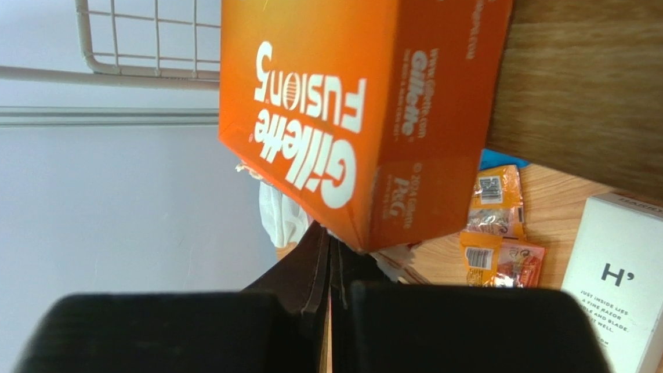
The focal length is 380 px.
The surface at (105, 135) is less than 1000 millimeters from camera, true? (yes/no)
yes
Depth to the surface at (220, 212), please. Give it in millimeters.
around 842 millimeters
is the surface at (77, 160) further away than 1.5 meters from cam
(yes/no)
no
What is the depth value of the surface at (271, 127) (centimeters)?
around 11.8 centimeters
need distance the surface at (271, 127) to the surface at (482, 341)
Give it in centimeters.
around 9.8 centimeters
